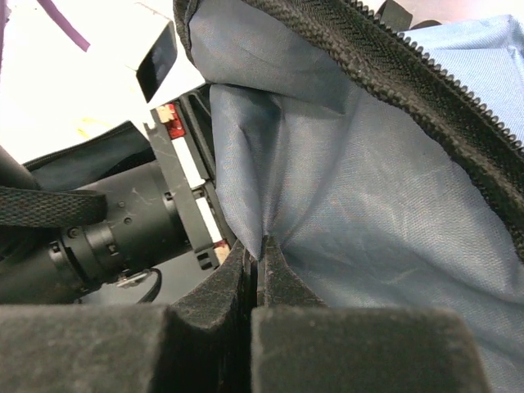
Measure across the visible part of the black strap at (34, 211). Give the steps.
Physical size ≈ 1.5 cm
Edge pixels: (34, 226), (36, 190)
Size in the image = sqrt((36 - 34)^2 + (226 - 190)^2) = 36 px
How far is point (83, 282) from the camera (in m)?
0.176
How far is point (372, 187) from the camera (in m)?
0.167
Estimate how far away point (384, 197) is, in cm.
16.5
